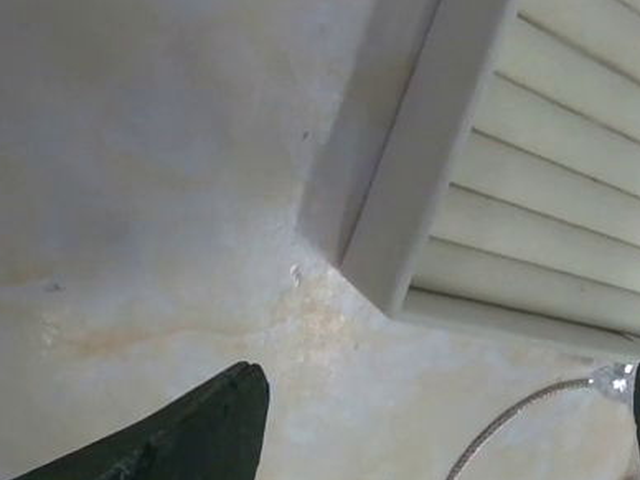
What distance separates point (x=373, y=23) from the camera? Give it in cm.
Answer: 17.9
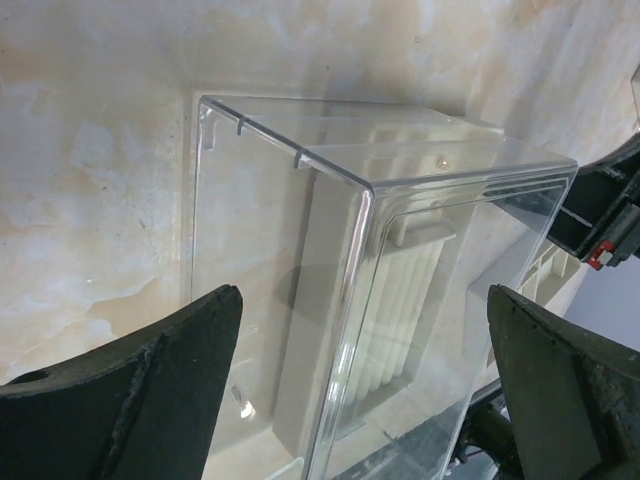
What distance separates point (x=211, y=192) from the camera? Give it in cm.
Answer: 20.2
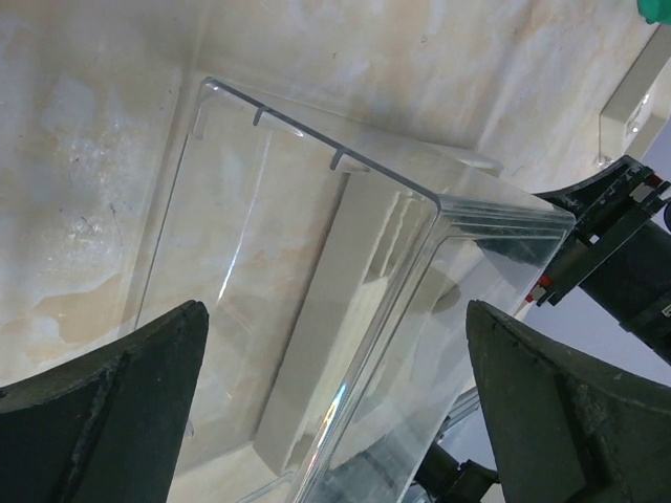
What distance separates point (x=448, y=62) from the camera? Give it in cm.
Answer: 25.8
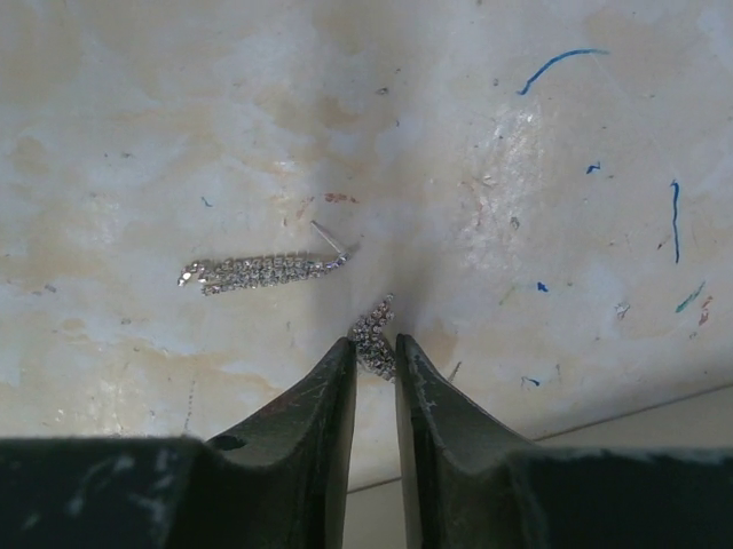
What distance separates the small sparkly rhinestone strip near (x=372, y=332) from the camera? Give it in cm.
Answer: 14.8
